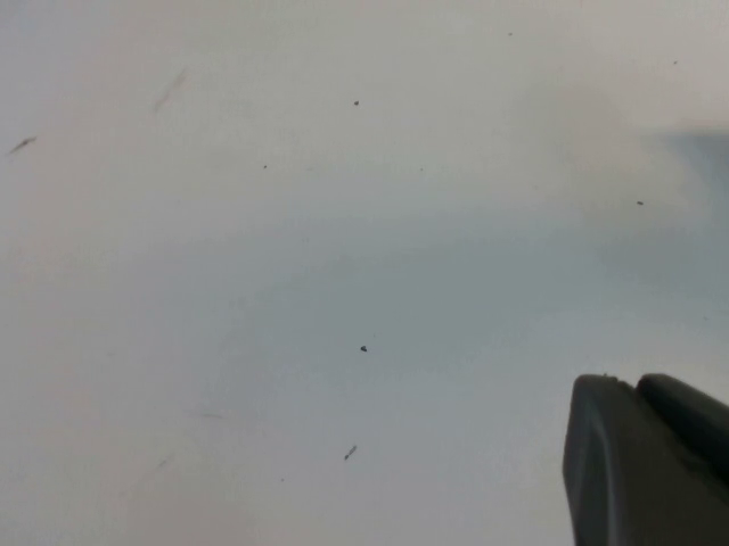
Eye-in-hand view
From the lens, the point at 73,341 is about 0.334 m away.
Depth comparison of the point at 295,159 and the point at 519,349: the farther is the point at 295,159.
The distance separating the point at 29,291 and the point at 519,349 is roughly 0.248 m.
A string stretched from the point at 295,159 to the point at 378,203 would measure 0.064 m.
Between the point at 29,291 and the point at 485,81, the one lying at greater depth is the point at 485,81.
